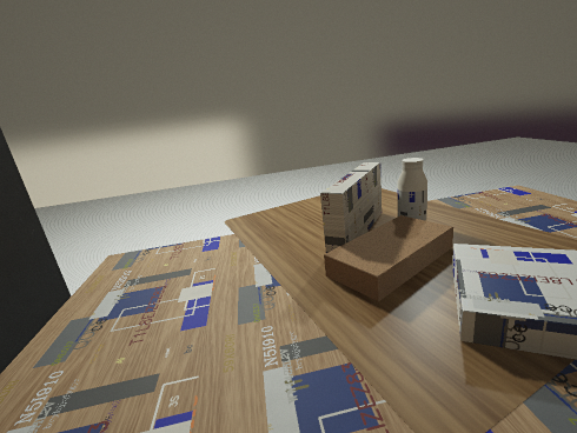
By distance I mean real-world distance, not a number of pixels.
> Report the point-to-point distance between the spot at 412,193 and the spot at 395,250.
133 mm
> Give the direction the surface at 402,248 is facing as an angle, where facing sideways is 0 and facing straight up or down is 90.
90°
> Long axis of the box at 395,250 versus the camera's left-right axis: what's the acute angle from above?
38°
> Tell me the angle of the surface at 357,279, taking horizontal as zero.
90°
